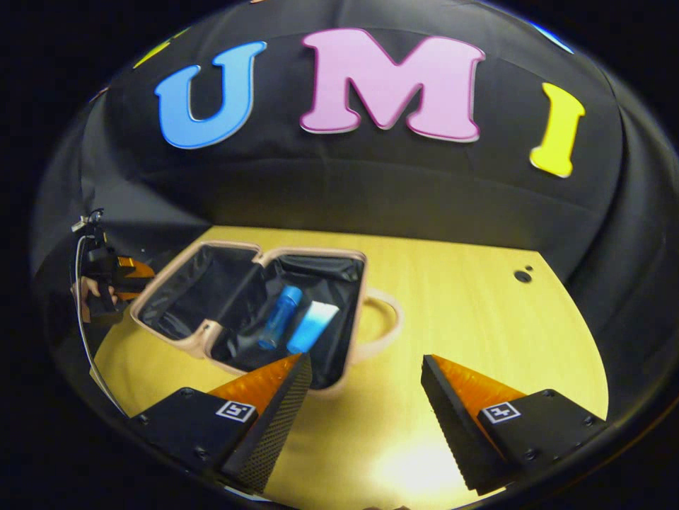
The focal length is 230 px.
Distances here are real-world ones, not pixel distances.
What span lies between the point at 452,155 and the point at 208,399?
540 mm

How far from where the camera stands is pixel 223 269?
1.511 ft

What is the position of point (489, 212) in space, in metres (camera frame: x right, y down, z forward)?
(0.382, -0.129, 0.483)

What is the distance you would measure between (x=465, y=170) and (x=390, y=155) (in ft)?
0.57

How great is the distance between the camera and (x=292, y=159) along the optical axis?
0.46 m

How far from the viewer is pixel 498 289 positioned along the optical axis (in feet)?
1.41

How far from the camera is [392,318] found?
0.40 metres

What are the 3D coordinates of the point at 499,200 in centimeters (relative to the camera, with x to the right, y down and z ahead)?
(39.4, -16.1, 44.9)

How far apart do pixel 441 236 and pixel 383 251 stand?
173mm

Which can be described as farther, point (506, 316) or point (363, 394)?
point (506, 316)

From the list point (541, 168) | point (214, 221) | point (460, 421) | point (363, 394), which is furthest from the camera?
point (214, 221)

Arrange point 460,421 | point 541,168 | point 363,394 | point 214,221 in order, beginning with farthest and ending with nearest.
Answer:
point 214,221, point 541,168, point 363,394, point 460,421

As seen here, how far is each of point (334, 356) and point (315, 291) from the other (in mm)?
171

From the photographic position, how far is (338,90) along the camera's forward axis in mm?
326

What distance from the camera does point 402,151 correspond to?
0.41 m

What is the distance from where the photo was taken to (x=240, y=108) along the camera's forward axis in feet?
1.15

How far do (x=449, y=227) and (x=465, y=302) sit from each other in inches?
9.52

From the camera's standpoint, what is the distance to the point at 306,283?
48.1 centimetres

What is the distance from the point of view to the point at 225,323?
339 millimetres

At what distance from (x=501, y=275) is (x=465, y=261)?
0.11 m

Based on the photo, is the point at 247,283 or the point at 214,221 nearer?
the point at 247,283

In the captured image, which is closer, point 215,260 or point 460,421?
point 460,421

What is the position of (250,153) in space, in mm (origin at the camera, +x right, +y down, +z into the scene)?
(-213, -265, 450)
